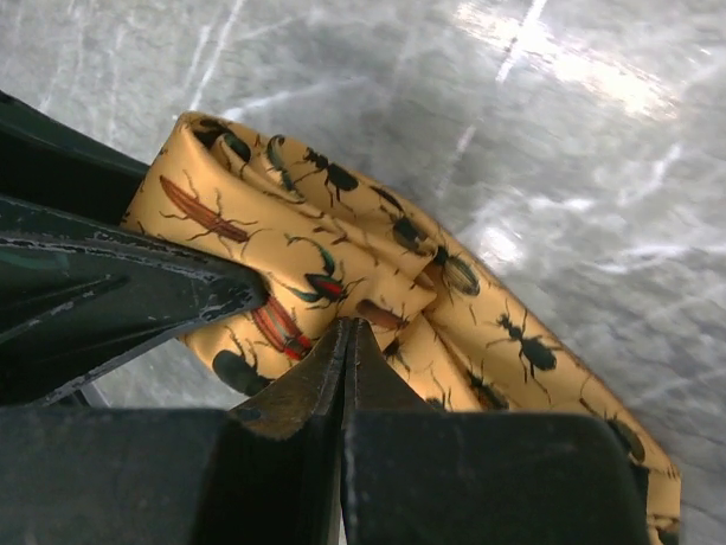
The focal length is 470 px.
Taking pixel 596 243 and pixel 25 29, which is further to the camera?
pixel 25 29

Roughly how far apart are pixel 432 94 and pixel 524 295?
0.07 metres

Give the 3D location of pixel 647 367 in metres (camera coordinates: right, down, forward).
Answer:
(0.081, 0.027, 0.130)

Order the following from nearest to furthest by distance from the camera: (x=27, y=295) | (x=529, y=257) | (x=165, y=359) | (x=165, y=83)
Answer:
(x=27, y=295), (x=529, y=257), (x=165, y=83), (x=165, y=359)

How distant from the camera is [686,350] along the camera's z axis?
0.12m

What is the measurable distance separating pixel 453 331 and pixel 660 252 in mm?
64

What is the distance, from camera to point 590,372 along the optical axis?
0.455 feet

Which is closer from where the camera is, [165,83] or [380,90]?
[380,90]

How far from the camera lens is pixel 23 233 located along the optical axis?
10.1cm

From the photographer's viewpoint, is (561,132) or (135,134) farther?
(135,134)

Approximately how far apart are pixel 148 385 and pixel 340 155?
23.0 centimetres

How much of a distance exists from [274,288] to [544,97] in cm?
9.6

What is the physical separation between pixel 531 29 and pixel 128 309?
139 mm

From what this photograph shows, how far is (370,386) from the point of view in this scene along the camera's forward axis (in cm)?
8.9

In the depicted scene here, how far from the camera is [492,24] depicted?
0.14 m

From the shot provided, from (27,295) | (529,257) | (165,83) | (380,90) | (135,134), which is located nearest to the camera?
(27,295)

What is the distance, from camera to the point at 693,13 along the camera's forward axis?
0.11 meters

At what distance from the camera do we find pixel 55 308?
4.57 inches

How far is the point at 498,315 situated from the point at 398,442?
0.12 metres

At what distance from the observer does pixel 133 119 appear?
0.27m

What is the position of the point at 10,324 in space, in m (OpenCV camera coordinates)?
(-0.087, 0.013, 0.114)

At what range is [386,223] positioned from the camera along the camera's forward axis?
0.14 m

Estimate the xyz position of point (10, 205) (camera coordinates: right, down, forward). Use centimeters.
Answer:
(-7.9, -1.5, 10.3)
